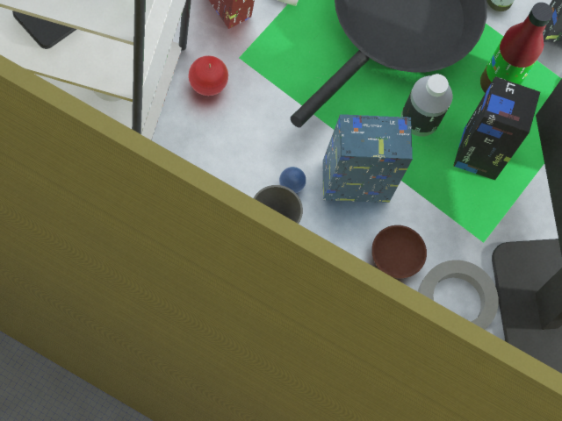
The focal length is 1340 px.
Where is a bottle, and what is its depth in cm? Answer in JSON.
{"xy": [428, 104], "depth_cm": 195.3}
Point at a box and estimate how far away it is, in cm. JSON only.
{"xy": [496, 128], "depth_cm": 187.6}
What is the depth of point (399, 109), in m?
2.051
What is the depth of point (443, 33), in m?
2.101
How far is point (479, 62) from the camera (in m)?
2.095
